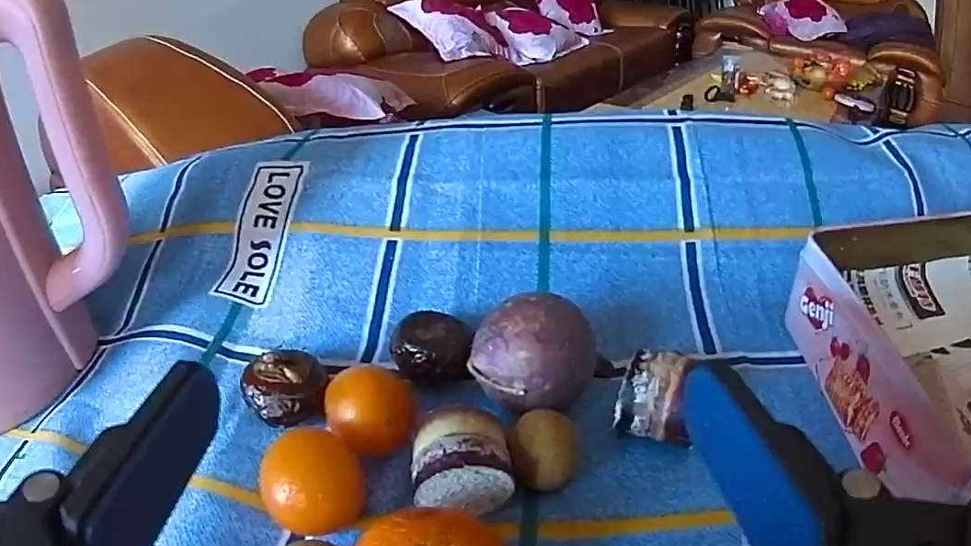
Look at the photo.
Q: vertically in the picture, does the round purple passion fruit @ (534, 354) go down or up to reach the small brown fruit @ (544, 437)?
A: Down.
Q: Fingers open to 3 inches. Is the round purple passion fruit @ (534, 354) narrow enough for them? Answer yes or no.
A: Yes.
